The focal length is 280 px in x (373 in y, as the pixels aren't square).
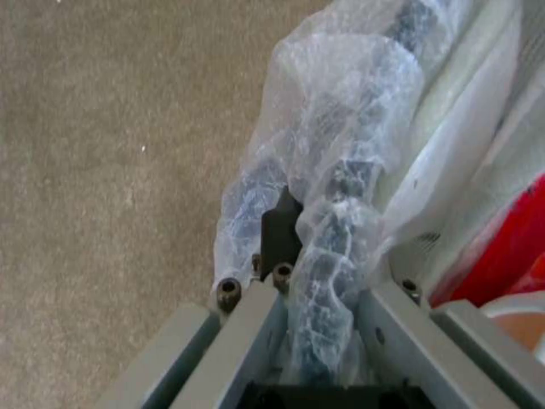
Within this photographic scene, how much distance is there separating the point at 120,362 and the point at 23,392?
0.111 metres

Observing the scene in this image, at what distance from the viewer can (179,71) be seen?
16.37 inches

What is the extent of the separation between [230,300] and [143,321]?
1.010 ft

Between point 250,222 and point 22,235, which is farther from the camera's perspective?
point 22,235

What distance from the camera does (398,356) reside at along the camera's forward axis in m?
0.080

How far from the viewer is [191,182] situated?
1.275 feet

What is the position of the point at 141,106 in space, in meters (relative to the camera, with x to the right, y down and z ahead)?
(-0.190, -0.110, 0.402)

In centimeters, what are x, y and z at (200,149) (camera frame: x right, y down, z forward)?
(-10.2, -6.2, 39.8)

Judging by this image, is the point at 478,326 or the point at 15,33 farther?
the point at 15,33

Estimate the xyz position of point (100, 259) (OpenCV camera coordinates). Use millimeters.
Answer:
(-225, 52, 362)

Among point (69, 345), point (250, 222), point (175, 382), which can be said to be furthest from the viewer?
point (69, 345)

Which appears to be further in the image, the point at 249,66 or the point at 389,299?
the point at 249,66

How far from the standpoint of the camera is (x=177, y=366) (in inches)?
2.86

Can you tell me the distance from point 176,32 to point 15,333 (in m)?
0.374

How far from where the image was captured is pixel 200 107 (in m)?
0.409

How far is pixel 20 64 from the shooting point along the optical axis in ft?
1.312

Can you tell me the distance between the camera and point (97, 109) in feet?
1.299

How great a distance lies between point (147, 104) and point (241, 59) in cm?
14.9

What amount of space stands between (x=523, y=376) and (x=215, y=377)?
0.245 feet

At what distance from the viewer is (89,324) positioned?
1.140 feet

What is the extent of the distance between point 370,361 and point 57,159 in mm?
446

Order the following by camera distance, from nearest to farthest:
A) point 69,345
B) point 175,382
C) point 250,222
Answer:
point 175,382
point 250,222
point 69,345

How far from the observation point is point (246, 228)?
0.153 m
